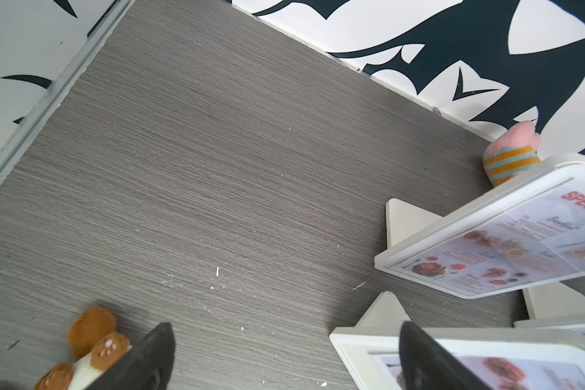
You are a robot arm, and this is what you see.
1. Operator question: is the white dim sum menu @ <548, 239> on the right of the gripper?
yes
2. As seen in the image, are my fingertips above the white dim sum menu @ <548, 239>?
no
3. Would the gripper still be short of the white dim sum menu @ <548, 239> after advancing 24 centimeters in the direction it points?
no
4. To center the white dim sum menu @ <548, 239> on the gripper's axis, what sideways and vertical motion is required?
right 24.7 centimeters, down 3.9 centimeters
